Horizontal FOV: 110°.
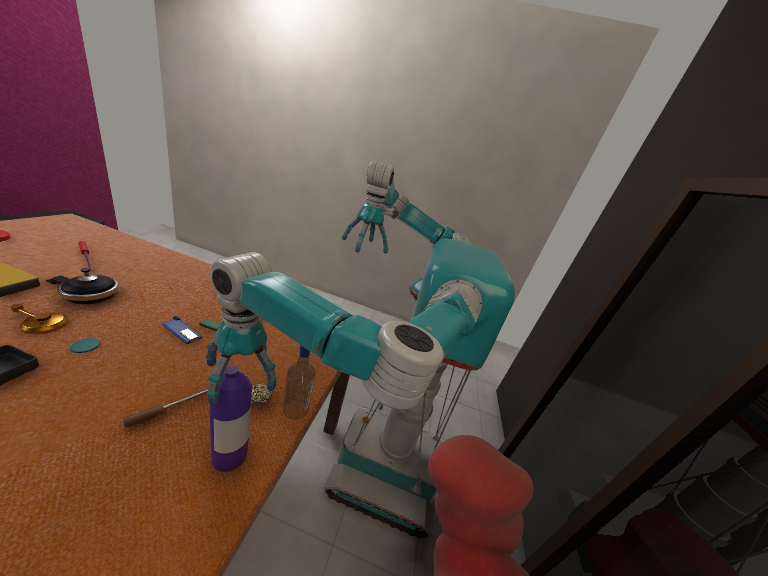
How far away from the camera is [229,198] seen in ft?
8.917

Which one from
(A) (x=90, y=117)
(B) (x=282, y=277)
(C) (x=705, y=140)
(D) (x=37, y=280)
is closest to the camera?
(B) (x=282, y=277)

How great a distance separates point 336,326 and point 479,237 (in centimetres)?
216.5

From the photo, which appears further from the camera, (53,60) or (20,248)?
(53,60)

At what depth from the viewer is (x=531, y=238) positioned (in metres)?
2.185

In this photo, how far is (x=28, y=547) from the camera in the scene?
0.431m

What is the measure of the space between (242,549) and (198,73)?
129.45 inches

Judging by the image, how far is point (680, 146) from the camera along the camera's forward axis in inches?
44.80

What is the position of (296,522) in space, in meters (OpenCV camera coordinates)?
(-0.363, 0.973, 1.129)

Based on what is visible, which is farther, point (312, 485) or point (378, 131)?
point (378, 131)

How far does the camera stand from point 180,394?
0.714m

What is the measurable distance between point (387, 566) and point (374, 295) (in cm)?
195.0

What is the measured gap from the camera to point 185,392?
72.2 cm

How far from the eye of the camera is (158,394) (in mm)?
699

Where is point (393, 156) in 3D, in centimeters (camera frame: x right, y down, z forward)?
(7.7, -106.6, 220.6)

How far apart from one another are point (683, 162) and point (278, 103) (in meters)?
2.605

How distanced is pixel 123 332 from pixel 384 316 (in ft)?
6.740

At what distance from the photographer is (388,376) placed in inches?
13.54

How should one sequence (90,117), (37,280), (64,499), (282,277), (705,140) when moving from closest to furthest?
(282,277) < (64,499) < (37,280) < (705,140) < (90,117)

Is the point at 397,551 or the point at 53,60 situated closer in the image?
the point at 397,551

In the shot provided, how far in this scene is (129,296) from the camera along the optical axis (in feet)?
3.256

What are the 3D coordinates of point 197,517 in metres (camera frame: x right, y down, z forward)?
(-0.350, 0.431, 0.511)

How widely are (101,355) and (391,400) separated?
2.932 ft
